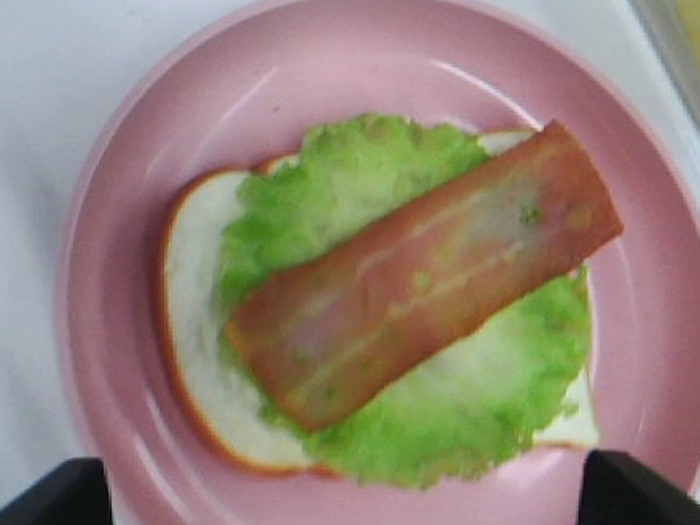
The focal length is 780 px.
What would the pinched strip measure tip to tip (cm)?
about 12.0 cm
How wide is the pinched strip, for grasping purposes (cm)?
about 4.1 cm
